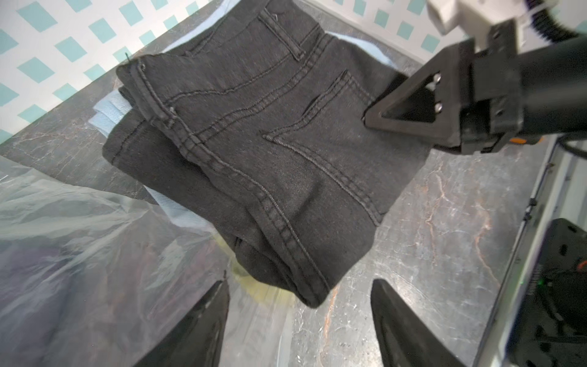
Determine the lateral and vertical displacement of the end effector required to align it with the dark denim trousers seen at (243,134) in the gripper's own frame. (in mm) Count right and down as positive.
[-46, -39]
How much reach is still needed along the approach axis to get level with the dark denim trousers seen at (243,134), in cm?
11.5
